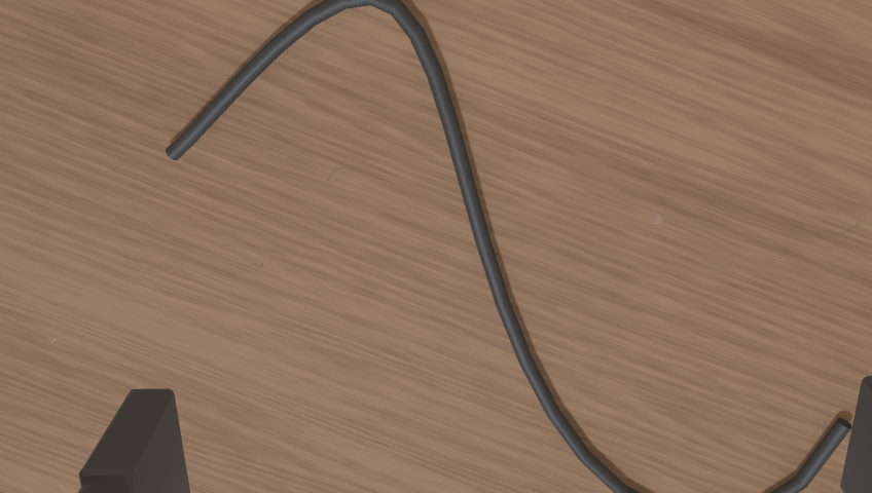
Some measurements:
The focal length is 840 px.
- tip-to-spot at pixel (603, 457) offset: 3.5 centimetres right, 7.4 centimetres down, 9.4 centimetres forward.
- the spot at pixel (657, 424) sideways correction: 4.9 centimetres right.
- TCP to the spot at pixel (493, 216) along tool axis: 9.5 centimetres.
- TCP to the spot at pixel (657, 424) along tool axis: 9.2 centimetres.
